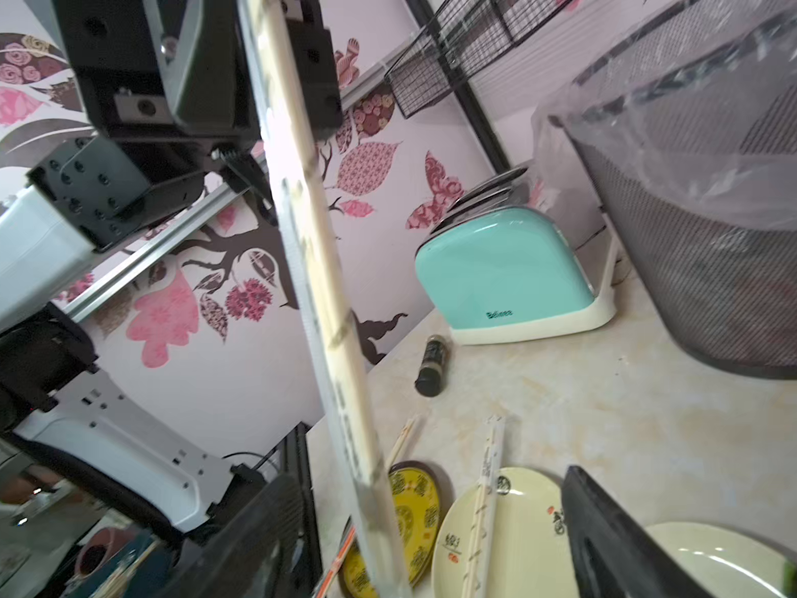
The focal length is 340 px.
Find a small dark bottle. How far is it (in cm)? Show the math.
Pixel: (429, 384)
Endpoints: (425, 395), (443, 338)
Size in pixels = sqrt((443 - 425)**2 + (395 - 338)**2) = 60 px
Actual size ~ 10.6 cm
Depth = focal length * actual size / size in pixels = 340 * 10.6 / 60 = 60.1 cm
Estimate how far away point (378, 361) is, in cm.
83.6
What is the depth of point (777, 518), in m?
0.240
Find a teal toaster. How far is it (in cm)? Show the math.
Pixel: (497, 266)
Endpoints: (417, 275), (615, 252)
Size in pixels = sqrt((615 - 417)**2 + (275 - 252)**2) = 199 px
Actual size ~ 29.5 cm
Depth = focal length * actual size / size in pixels = 340 * 29.5 / 199 = 50.4 cm
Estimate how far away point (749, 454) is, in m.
0.273
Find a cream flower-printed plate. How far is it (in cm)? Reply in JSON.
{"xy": [531, 569], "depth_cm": 30.2}
